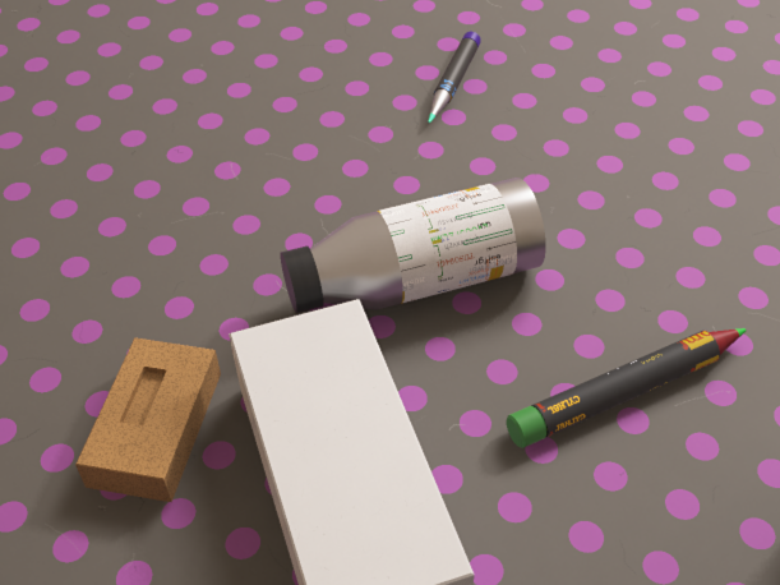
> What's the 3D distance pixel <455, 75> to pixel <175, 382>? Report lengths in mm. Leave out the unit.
264
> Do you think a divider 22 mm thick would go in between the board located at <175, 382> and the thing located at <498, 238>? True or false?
true
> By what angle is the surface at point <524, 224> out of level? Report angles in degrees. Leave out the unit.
43
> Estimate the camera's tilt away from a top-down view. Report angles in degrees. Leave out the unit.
41
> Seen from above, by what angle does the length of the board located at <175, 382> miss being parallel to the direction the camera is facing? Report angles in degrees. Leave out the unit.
13
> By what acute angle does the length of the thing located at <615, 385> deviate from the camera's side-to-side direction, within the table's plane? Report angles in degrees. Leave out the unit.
26
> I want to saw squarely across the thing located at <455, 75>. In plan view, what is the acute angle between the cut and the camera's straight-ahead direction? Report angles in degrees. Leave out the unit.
70
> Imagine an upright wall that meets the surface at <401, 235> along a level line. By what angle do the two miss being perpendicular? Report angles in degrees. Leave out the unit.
20
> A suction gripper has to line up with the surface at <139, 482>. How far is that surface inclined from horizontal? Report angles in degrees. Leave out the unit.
89
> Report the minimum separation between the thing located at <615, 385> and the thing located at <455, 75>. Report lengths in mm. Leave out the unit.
197
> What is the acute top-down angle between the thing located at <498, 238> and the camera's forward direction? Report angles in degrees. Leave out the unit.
73
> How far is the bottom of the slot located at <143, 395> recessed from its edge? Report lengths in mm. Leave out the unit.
4
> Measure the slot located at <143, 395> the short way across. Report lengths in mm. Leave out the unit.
11
